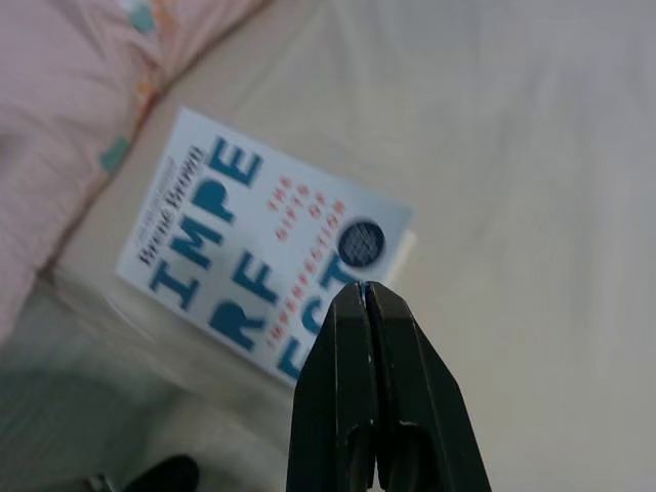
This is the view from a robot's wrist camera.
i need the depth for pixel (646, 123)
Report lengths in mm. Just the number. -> 410
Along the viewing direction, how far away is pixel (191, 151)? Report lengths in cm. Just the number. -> 31.7
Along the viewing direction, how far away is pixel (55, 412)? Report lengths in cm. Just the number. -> 83.0
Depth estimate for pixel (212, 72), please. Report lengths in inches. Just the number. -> 16.8
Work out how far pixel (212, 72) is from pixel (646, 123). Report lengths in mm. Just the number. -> 444
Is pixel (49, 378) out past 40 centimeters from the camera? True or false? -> True.
